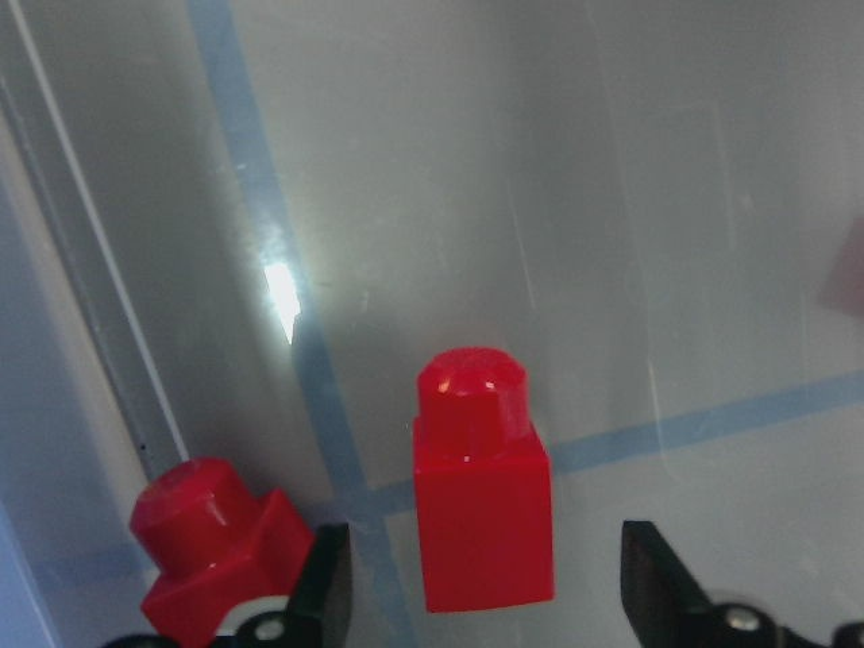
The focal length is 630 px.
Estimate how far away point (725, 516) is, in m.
0.190
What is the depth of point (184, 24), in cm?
15.1
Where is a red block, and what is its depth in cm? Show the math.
Pixel: (481, 459)
Edges: (478, 348), (486, 608)
Apparent size = √((486 - 478)² + (608 - 348)²) = 260 px
True size ≈ 6.1 cm
Distance from the camera = focal length × true size / apparent size = 630 × 6.1 / 260 = 14.8 cm
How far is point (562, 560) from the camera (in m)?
0.191
